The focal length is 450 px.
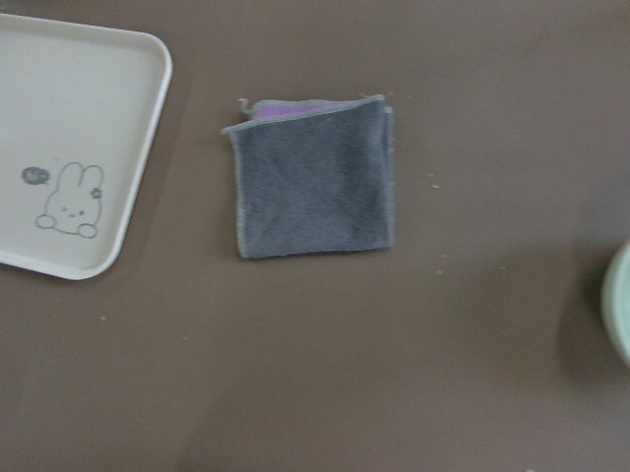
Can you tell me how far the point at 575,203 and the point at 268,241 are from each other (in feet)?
0.78

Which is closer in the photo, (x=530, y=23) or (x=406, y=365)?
(x=406, y=365)

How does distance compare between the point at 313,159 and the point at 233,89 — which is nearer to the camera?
the point at 313,159

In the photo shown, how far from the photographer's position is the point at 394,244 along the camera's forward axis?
14.15 inches

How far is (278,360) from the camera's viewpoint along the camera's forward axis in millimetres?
358

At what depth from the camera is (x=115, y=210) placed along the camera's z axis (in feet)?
1.29

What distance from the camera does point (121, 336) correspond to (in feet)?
1.24

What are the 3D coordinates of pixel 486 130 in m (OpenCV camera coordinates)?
(0.136, -0.083, 0.364)

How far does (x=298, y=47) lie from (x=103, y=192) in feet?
0.69

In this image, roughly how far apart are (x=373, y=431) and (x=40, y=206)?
0.34 meters

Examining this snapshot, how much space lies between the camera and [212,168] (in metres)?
0.39

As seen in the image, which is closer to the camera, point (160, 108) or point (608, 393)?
point (608, 393)

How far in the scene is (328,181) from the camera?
1.197 feet

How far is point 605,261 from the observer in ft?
1.11

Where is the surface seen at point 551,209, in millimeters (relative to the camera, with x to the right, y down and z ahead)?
(180, -19, 348)

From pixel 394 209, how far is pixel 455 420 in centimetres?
16.4

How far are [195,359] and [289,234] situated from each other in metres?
0.13

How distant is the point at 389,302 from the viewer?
1.161ft

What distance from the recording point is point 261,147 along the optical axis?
1.235ft

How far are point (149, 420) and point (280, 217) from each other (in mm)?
193

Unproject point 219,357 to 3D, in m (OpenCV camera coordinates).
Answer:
(-0.078, 0.099, 0.365)
